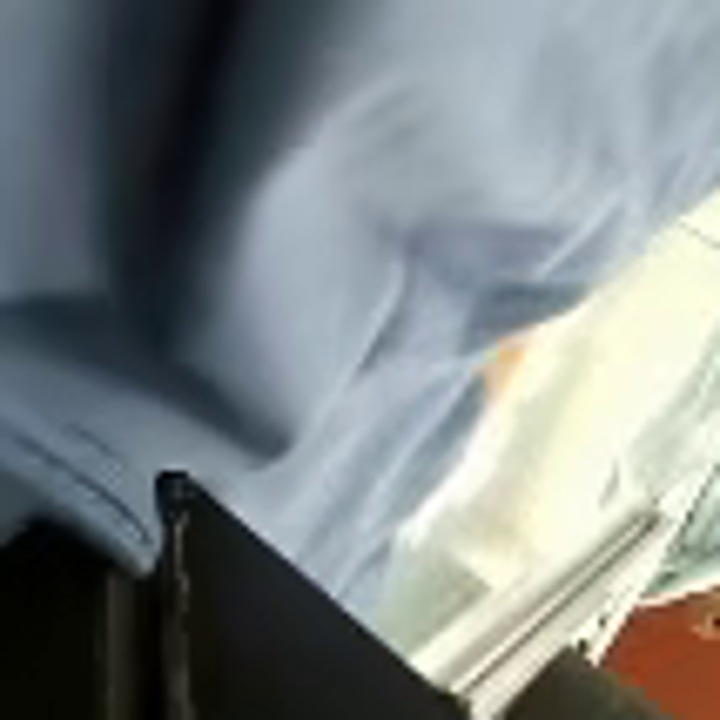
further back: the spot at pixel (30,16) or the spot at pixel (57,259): The spot at pixel (57,259)
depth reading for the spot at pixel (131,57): 19.5 centimetres
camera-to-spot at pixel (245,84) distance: 21.1 centimetres
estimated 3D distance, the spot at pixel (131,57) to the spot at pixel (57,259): 2.8 centimetres
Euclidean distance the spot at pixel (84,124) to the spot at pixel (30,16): 2.2 centimetres
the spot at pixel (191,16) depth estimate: 20.0 centimetres
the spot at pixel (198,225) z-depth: 21.8 centimetres
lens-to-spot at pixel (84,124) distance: 19.4 centimetres
